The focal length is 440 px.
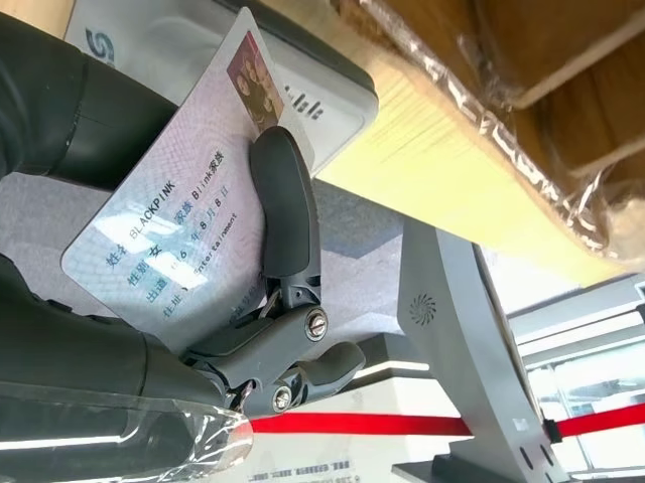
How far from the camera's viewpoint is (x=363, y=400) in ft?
10.238

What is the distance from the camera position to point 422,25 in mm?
85

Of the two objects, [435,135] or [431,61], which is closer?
[431,61]

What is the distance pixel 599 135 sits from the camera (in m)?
0.098

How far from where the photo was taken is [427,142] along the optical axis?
27.6 centimetres

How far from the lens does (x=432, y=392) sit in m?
3.174

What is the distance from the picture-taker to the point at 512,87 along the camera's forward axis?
0.296 feet

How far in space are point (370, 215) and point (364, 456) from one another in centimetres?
197.7

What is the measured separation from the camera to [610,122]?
97 mm

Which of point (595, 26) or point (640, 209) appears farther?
point (640, 209)

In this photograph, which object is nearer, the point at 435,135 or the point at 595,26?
the point at 595,26

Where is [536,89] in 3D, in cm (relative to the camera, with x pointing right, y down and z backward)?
(4.1, -2.9, -8.8)

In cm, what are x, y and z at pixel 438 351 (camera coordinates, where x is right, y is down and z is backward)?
(31.4, 30.2, -121.3)

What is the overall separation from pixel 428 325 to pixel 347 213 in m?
0.607

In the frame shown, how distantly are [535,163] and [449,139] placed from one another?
0.617 ft

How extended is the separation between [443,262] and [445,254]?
1.42 inches

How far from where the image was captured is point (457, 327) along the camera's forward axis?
1195mm
